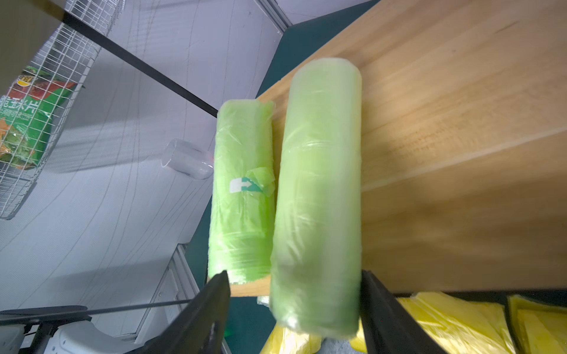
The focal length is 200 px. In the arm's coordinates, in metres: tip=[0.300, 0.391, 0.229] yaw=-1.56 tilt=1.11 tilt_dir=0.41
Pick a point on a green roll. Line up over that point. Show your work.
Green roll: at (317, 248)
Going straight down, the gripper lands at: (289, 286)
Gap right in the picture ≈ 0.018 m
Gap up in the picture ≈ 0.014 m
Picture right, in the arm's axes = (cos(yaw), sin(yaw)) = (cos(-1.56), sin(-1.56)) = (0.011, -1.000)
Picture up, in the arm's axes = (-sin(yaw), cos(yaw)) = (1.000, 0.011)
Move = gap right × picture right + gap up × picture up = 0.018 × (0.011, -1.000) + 0.014 × (1.000, 0.011) = (0.014, -0.018) m
New position = tip + move = (0.300, 0.391) + (0.014, -0.018) = (0.314, 0.373) m
Distance to move = √(0.014² + (-0.018)²) = 0.023 m
Already lined up (within 0.02 m)? 0.023 ≥ 0.02, so no
